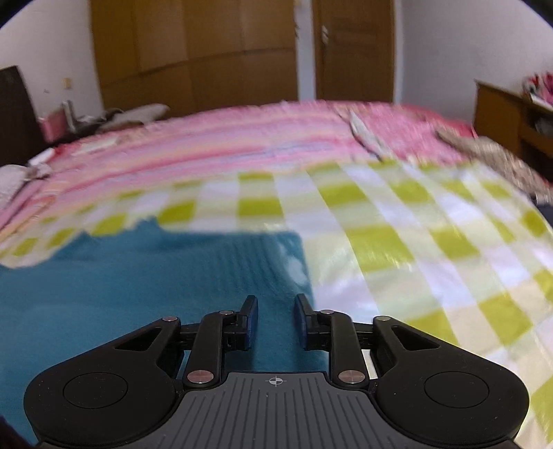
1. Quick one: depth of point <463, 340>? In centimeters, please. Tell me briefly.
Looking through the camera, point <463, 340> is about 15.7 cm away.
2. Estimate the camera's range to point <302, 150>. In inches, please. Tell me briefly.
Seen from the camera, point <302, 150> lies at a depth of 19.5 in.
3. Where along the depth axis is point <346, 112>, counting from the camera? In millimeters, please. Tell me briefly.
Measured from the camera, point <346, 112> is 791 mm away.
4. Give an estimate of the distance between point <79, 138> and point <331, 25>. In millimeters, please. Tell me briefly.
Measured point to point, point <79, 138> and point <331, 25> are 2431 mm apart.
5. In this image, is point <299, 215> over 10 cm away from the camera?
Yep.
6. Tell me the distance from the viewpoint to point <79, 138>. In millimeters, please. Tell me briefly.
Measured from the camera, point <79, 138> is 1001 mm away.
